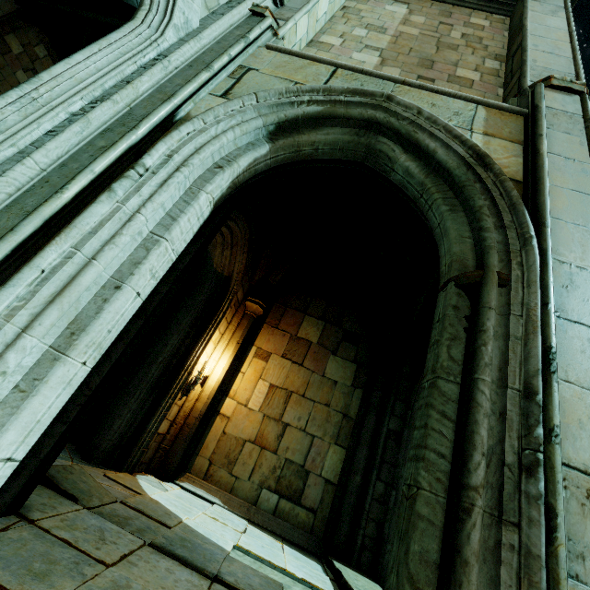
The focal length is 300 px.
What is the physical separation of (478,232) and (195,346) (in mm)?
5725

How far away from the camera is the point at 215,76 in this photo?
346 cm

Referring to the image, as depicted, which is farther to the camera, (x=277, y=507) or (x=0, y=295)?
(x=277, y=507)

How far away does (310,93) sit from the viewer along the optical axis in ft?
11.0

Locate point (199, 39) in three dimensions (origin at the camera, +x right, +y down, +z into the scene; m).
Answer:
(-1.14, -3.05, 3.51)

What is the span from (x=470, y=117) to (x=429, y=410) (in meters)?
3.39

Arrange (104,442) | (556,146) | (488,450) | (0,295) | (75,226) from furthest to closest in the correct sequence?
(104,442) > (556,146) > (75,226) > (0,295) > (488,450)

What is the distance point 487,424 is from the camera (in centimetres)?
175

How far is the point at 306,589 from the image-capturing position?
4.12 meters

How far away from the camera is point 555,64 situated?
425 cm

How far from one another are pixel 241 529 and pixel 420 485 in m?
4.91

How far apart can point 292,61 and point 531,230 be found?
3.51 metres

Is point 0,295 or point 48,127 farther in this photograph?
point 48,127

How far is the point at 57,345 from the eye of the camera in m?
2.05

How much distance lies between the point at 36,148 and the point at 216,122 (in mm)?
1546

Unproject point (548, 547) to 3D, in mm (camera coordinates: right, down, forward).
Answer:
(1194, 1189, 1392)

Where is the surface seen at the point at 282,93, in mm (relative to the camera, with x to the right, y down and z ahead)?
(-138, -2238, 3277)

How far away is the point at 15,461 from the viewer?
1891mm

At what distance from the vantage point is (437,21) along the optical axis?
6.13 metres

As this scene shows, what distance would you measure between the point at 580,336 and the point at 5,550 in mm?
4232

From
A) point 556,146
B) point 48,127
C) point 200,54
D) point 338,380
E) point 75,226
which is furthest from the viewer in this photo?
point 338,380

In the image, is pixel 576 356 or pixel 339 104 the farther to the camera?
pixel 339 104

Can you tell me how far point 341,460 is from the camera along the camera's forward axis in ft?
23.0
